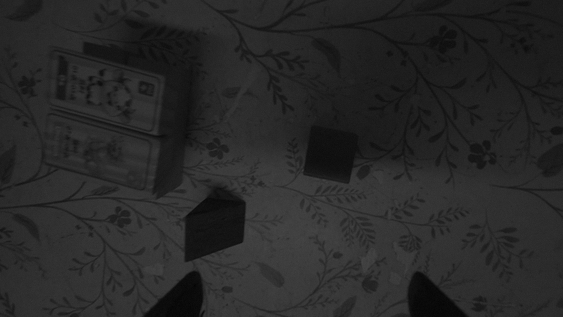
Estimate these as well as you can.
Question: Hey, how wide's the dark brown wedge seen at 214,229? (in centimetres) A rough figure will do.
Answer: 4 centimeters

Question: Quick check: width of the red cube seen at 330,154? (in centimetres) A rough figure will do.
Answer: 3 centimeters

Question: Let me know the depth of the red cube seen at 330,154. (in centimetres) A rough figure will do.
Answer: 15 centimeters

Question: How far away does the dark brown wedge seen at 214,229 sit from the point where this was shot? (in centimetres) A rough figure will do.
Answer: 16 centimeters

